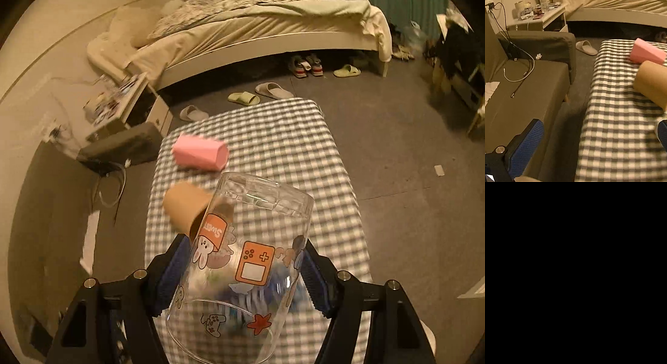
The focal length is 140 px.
The segment joining the pink cup seen at (648, 54) and pixel (522, 91) has a length of 57.4 cm.
The distance between the lens and pixel (574, 56) is 78.4 cm.
The estimated depth of the checkered table seen at (617, 107) from the camera is 27.9 cm.
Out of the bed seen at (639, 1) and pixel (645, 159), closest to the camera is pixel (645, 159).
